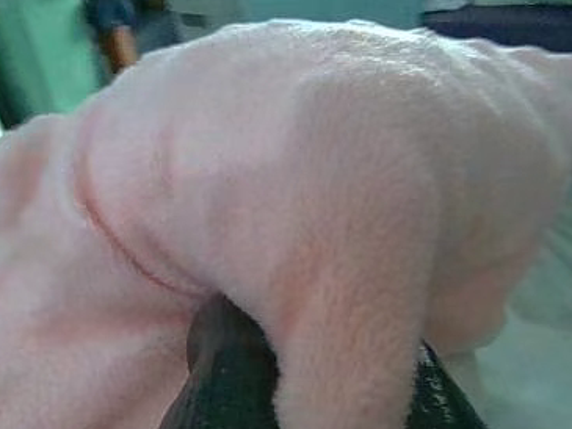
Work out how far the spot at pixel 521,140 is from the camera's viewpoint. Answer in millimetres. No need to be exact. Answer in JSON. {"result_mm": 103}
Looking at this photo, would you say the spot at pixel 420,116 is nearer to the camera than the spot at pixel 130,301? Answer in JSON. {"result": true}
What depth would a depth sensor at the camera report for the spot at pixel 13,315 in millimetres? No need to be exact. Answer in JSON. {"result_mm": 108}
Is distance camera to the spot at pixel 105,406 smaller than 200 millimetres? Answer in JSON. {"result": true}
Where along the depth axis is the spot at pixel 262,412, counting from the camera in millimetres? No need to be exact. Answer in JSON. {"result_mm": 61}
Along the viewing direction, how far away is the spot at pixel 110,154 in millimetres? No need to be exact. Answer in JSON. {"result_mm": 109}
